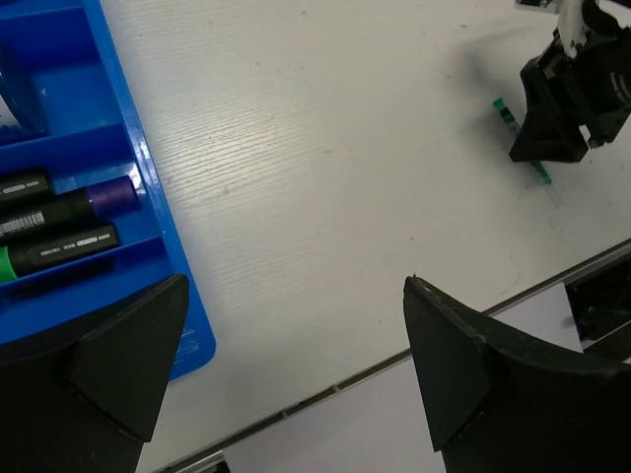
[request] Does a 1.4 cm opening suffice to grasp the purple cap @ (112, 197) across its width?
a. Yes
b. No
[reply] b.
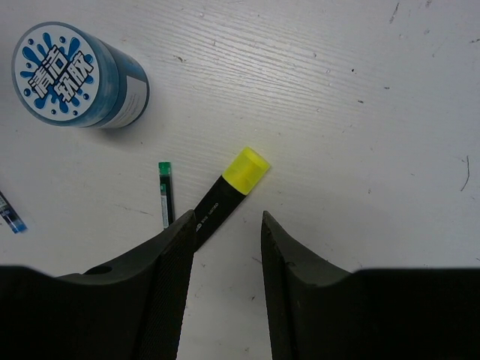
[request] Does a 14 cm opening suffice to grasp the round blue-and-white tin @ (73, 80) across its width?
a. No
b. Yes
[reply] b.
